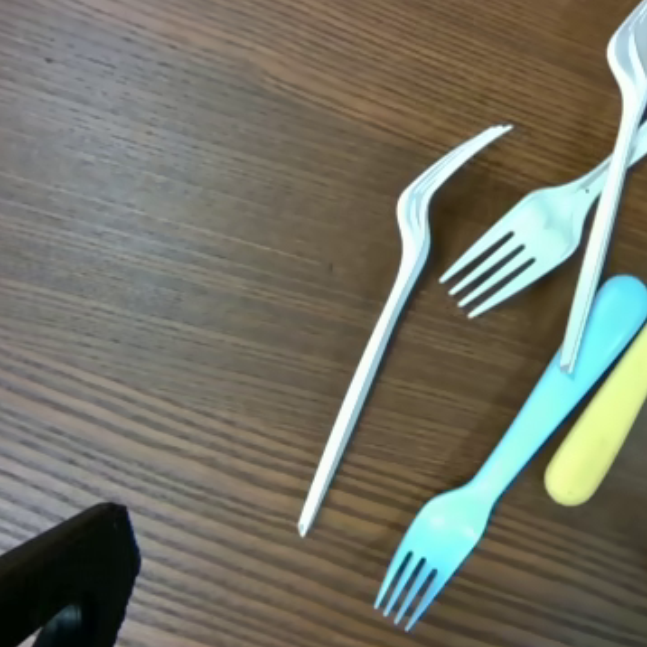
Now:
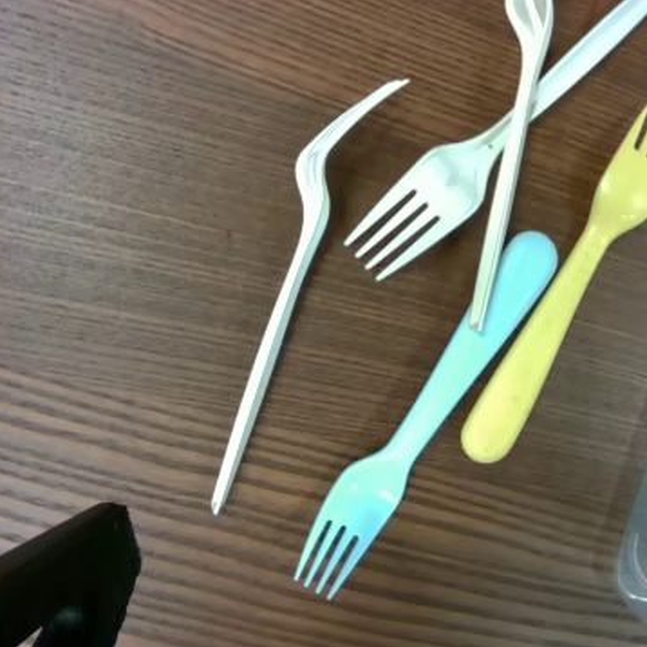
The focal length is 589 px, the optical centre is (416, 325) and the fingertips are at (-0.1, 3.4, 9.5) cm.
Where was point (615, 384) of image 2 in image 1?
out of view
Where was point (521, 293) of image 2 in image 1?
[612, 337]
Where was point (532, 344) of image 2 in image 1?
[620, 389]
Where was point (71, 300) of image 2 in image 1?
[183, 324]
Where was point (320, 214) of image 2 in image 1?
[420, 253]
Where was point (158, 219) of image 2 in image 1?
[267, 251]
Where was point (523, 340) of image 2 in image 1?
[611, 384]
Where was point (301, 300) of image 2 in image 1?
[396, 334]
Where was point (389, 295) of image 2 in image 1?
[480, 332]
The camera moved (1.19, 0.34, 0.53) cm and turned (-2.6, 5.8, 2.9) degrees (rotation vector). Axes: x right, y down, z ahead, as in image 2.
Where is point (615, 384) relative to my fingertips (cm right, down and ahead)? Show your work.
Same point in image 1: out of view, so can't triangulate
Estimated depth ≈ 24.6 cm
Right of the camera = (x - centre x) × depth / focal length = (615 - 416) × 24.6 / 589 = 8.3 cm
Down from the camera = (y - centre y) × depth / focal length = (384 - 325) × 24.6 / 589 = 2.5 cm
Offset = (right, down, depth) - fingertips = (8.3, 2.5, 24.6) - (-0.1, 3.4, 9.5) = (8.4, -0.9, 15.1) cm
Between the fingers? no
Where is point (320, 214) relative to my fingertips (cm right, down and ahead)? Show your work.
Same point in image 1: (420, 253)
Lens distortion: small
Corrected for the turn = (420, 253) rotated by (2.6, -5.8, -2.9) degrees = (356, 227)
Parallax in x = 356 - 320 = 36 px
Pixels from centre = 356 - 416 = -60 px
Depth = (focal length × move right - pixels from centre × move ahead) / parallax = (589 × 1.19 - (-60) × 0.53) / 36 = (700.91 - (-31.8)) / 36 = 732.71 / 36 = 20.4 cm
Right of the camera = (x - centre x) × depth / focal length = (320 - 416) × 20.4 / 589 = -3.3 cm
Down from the camera = (y - centre y) × depth / focal length = (214 - 325) × 20.4 / 589 = -3.8 cm
Offset = (right, down, depth) - fingertips = (-3.3, -3.8, 20.4) - (-0.1, 3.4, 9.5) = (-3.2, -7.2, 10.9) cm
Between the fingers? no
